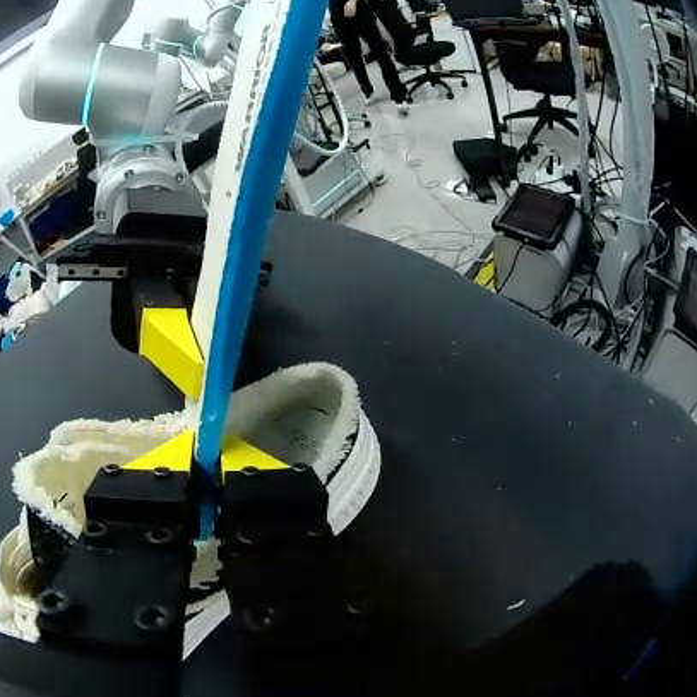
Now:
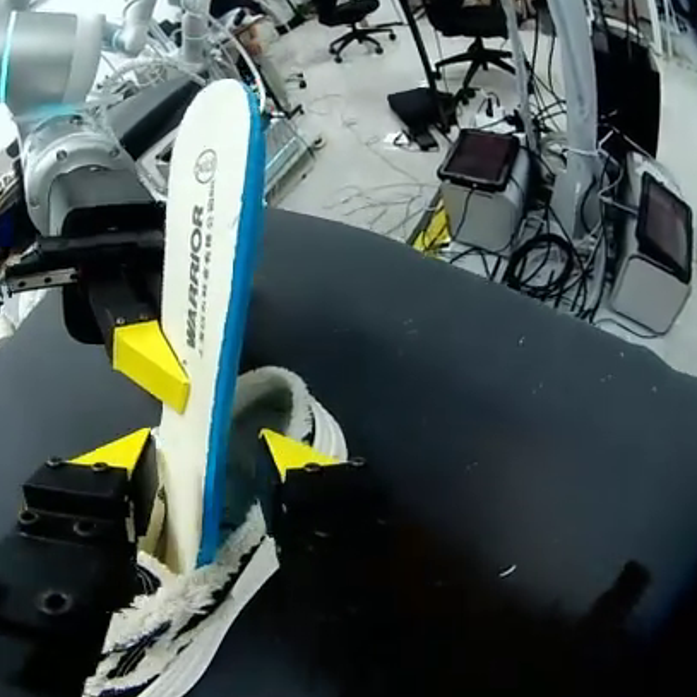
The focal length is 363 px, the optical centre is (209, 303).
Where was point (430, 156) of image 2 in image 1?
[487, 208]
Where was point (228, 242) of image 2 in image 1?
moved
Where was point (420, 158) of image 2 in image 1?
[477, 208]
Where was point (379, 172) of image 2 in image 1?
[435, 216]
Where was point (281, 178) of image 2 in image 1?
[339, 209]
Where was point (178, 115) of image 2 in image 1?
hidden
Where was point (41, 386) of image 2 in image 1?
[74, 358]
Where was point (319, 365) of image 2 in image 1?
[364, 371]
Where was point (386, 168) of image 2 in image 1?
[442, 214]
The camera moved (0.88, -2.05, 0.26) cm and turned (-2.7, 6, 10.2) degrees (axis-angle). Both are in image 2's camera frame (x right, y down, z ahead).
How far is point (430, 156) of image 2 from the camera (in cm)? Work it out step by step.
Match in image 1: (487, 208)
Lens distortion: too large to triangulate
Estimated depth ≈ 130.6 cm
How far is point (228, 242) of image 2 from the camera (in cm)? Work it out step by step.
Match in image 1: it moved, so can't triangulate
Estimated depth ≈ 10.3 cm
